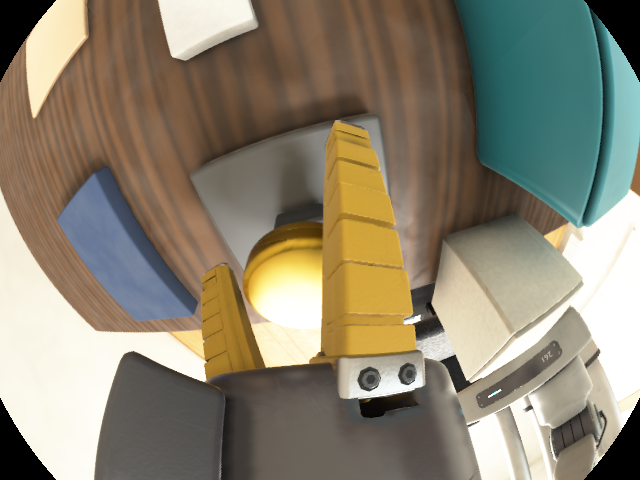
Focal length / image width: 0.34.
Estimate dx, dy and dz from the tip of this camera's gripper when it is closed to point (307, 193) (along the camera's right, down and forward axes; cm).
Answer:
(-0.3, -3.6, 0.7)

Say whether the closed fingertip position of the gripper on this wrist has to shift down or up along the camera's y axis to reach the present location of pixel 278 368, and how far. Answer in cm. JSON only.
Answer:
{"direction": "down", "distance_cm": 2.2}

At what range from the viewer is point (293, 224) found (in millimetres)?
101

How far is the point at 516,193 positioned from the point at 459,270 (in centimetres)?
13.4

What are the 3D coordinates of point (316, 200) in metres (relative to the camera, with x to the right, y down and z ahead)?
(-0.002, -0.028, 0.152)

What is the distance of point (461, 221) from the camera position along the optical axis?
199 millimetres

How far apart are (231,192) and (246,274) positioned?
72 millimetres

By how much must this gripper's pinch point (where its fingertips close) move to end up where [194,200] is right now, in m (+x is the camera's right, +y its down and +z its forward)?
(-0.104, -0.038, 0.023)

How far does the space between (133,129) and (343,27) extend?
0.185 m

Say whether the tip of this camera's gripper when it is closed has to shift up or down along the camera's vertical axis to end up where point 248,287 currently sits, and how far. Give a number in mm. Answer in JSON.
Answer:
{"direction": "down", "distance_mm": 20}

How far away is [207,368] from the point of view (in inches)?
2.92

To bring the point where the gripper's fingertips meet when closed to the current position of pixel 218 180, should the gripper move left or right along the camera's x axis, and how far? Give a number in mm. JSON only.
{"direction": "left", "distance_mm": 65}

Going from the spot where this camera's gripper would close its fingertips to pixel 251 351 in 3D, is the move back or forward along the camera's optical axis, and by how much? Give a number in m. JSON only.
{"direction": "back", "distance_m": 0.060}

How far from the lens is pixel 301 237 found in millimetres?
91

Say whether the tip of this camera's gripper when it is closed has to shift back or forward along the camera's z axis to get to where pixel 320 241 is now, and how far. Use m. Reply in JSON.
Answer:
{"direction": "back", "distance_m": 0.050}

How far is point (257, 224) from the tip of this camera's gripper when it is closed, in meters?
0.048

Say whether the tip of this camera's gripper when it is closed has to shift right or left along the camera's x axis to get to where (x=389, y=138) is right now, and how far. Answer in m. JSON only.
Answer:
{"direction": "right", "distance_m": 0.060}

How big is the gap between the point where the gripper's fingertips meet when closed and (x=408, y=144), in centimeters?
11.2

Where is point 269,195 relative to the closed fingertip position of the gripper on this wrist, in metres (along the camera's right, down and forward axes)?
(-0.029, -0.035, 0.005)

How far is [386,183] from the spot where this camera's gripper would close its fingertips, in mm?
71
